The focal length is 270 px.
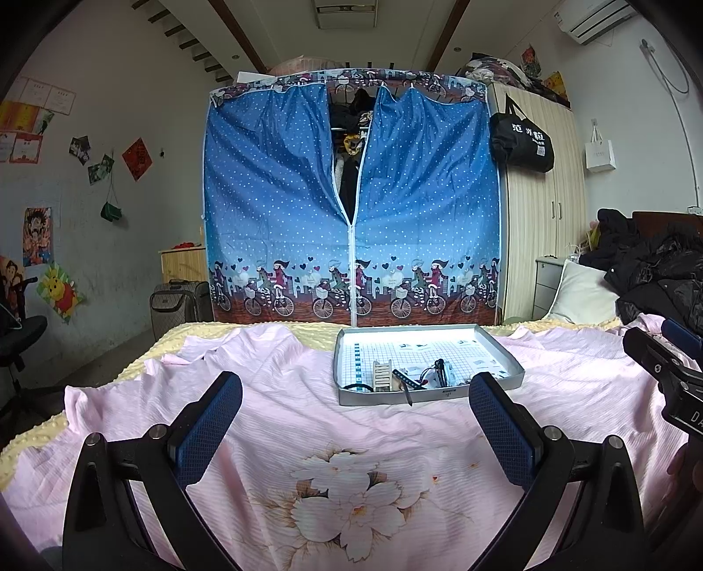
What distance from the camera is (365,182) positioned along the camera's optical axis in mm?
1173

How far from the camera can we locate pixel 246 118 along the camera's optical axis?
108.7 cm

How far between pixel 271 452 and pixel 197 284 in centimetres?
133.9

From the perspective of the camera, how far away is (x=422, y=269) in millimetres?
1208

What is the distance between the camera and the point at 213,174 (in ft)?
3.800

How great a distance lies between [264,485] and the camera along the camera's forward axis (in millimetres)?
194

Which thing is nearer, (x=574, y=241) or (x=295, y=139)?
(x=295, y=139)

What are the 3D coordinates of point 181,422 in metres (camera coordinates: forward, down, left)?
(0.069, 0.042, 0.057)

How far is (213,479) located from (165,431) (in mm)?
189

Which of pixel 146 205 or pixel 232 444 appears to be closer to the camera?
pixel 232 444

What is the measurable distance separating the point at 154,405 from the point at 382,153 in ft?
4.058

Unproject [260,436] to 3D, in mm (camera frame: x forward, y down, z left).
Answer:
(292, 176, 116)

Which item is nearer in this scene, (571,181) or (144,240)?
(571,181)

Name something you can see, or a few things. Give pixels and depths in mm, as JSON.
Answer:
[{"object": "dark stick", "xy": [405, 389], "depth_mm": 399}]

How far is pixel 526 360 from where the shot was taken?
1.567ft

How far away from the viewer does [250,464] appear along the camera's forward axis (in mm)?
220

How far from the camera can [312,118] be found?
43.22 inches

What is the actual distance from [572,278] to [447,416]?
37.26 inches
